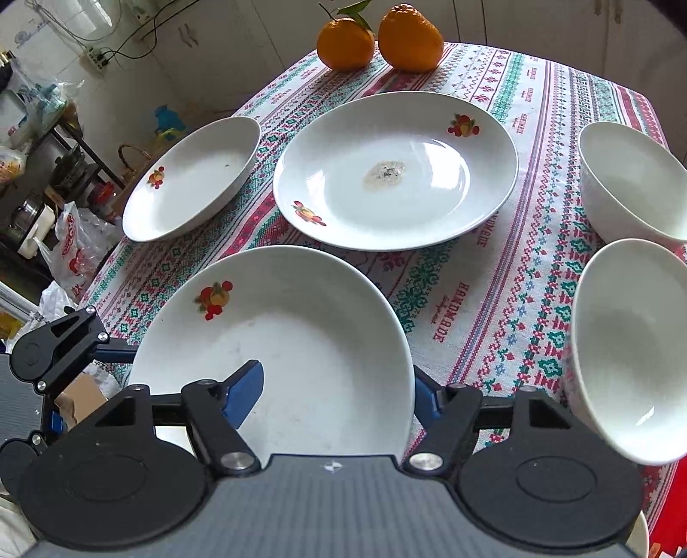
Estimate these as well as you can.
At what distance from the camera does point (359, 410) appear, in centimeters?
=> 14.6 cm
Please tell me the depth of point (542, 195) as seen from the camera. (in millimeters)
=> 192 mm
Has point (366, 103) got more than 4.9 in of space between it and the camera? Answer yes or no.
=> Yes
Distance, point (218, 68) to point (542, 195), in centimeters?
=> 163.5 cm
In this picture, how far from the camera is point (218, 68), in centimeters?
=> 122.0 cm
